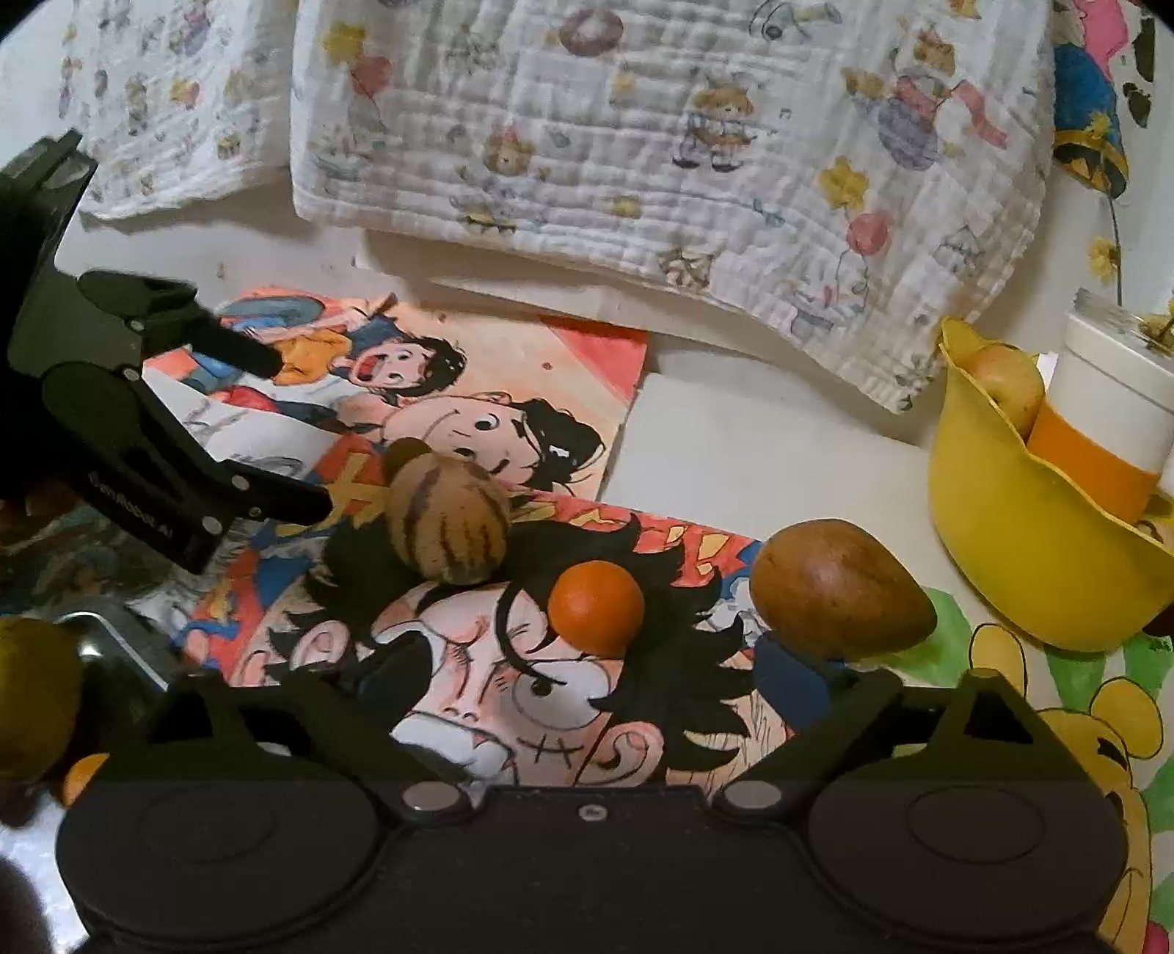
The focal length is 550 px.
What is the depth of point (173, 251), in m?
0.398
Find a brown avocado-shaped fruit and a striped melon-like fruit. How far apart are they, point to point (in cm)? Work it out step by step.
Brown avocado-shaped fruit: at (833, 594), depth ≈ 17.8 cm
Striped melon-like fruit: at (446, 511), depth ≈ 18.9 cm
Offset in the image plane ≈ 13.9 cm
Depth offset = 18.9 - 17.8 = 1.1 cm
Straight-line distance = √(offset in the image plane² + depth offset²) = √(13.9² + 1.1²) = 13.9 cm
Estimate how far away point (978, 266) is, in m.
0.234
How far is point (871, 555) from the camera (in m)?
0.179
